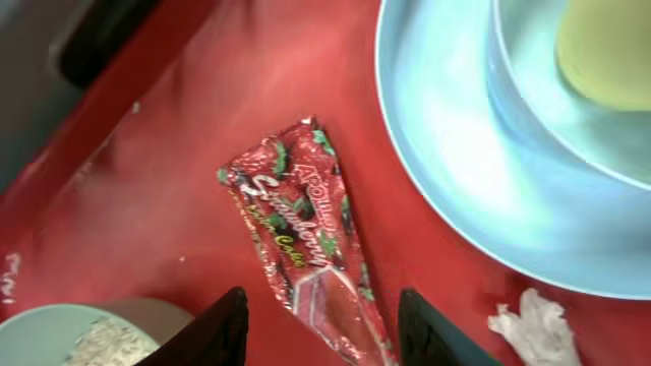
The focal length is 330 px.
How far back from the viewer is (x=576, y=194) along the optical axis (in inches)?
5.28

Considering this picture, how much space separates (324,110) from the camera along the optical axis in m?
0.158

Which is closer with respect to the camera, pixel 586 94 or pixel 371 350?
pixel 586 94

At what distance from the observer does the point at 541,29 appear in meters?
0.130

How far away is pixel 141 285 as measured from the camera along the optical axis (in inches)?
6.70

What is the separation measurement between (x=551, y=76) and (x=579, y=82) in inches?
0.41

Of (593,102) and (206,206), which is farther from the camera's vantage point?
(206,206)

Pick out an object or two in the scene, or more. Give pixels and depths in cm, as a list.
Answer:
- white tissue (534, 327): 13.0 cm

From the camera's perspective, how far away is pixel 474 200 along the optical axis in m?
0.139

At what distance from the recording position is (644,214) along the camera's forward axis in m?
0.130

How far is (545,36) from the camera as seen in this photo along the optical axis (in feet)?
0.426

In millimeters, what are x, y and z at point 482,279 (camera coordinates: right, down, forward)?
(71, 43, 145)

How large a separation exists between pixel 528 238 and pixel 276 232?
0.106 meters

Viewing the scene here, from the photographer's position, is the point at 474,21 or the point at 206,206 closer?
the point at 474,21

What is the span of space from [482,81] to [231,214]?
13.1 centimetres

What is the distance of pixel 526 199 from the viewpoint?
0.137 metres

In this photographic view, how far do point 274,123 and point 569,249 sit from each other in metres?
0.138

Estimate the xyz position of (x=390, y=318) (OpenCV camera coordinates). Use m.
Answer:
(0.031, 0.062, 0.150)
